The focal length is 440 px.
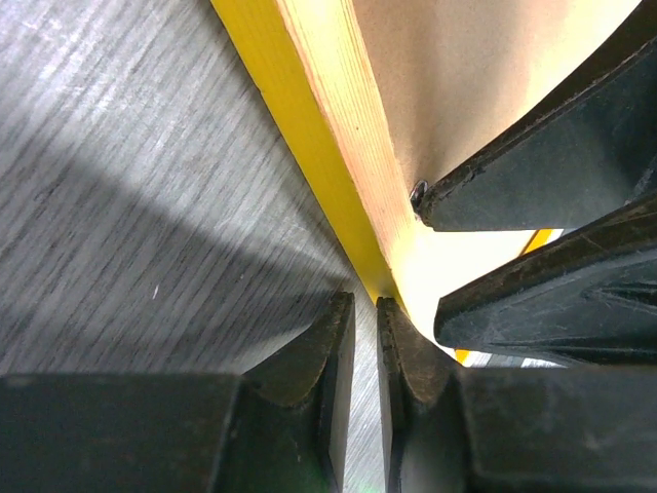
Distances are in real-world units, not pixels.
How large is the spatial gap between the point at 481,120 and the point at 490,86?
0.038 feet

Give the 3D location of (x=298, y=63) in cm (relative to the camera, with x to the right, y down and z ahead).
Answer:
(-0.5, -3.2, 7.9)

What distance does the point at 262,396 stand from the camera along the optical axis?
0.138ft

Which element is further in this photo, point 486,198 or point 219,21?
point 486,198

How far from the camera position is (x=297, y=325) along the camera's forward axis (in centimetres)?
13.8

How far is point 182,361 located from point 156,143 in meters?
0.054

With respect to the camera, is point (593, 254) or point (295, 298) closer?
point (593, 254)

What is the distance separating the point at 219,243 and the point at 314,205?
29 mm

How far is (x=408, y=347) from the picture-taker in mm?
95

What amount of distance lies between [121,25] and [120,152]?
0.067 ft

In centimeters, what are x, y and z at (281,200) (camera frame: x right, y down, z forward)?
(-1.1, -1.1, 11.2)

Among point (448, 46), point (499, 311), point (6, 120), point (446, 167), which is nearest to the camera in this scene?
point (6, 120)

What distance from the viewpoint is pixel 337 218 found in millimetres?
120

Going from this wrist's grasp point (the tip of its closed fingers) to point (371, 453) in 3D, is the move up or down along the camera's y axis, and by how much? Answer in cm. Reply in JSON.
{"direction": "down", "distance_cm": 8.9}

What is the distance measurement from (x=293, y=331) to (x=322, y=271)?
21 mm

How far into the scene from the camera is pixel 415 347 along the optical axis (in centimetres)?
9.5

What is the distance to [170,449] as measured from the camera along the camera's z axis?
0.032 m

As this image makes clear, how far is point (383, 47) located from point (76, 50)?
6.6 cm

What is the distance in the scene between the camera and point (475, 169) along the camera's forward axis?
126mm

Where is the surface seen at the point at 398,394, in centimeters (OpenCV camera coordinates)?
(1.1, 2.2, 6.6)

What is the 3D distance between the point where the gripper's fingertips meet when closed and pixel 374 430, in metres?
0.101

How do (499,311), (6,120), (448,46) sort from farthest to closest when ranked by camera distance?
1. (448,46)
2. (499,311)
3. (6,120)

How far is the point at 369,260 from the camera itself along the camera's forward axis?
131mm

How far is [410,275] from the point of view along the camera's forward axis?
0.138m

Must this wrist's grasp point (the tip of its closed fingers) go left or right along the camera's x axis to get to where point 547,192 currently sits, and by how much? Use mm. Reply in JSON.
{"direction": "right", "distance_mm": 55}

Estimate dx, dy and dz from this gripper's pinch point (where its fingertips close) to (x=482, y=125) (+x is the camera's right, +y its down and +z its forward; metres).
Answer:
(0.044, -0.062, 0.006)
